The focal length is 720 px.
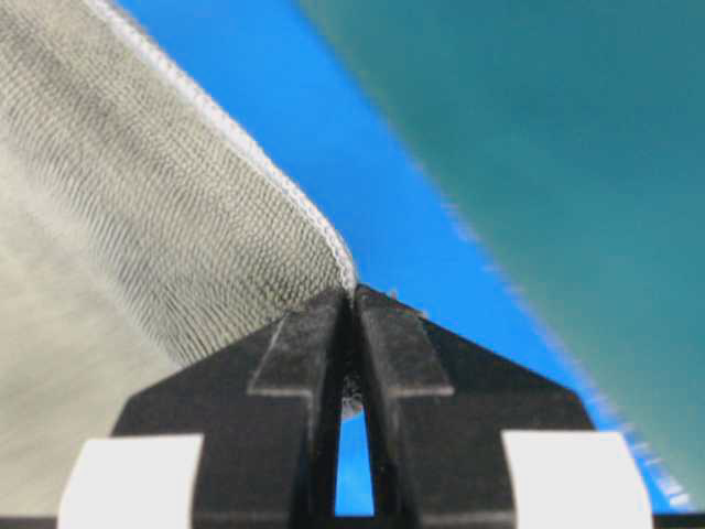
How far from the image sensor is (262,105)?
0.347 m

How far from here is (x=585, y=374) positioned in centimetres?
33.9

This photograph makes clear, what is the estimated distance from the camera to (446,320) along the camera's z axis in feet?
1.100

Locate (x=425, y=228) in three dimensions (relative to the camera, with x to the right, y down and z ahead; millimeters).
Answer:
(37, -22, 345)

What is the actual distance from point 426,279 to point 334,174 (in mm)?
67

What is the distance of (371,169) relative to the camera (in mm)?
348

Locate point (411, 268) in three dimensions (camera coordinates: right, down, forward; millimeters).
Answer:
(30, -3, 339)

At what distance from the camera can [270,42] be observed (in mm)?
359

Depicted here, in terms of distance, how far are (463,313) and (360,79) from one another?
12.7cm

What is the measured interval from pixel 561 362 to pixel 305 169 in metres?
0.152

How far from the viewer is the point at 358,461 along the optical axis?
12.00 inches

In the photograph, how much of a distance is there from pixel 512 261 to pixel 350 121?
0.342ft

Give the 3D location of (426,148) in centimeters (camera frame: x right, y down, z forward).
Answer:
(3.8, -6.2, 34.9)

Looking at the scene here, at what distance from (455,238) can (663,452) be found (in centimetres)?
13.7

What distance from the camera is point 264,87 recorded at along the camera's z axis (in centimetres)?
35.0

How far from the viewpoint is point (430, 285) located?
1.110 ft

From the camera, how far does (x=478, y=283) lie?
0.343 metres

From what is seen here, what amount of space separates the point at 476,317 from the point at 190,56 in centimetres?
18.7
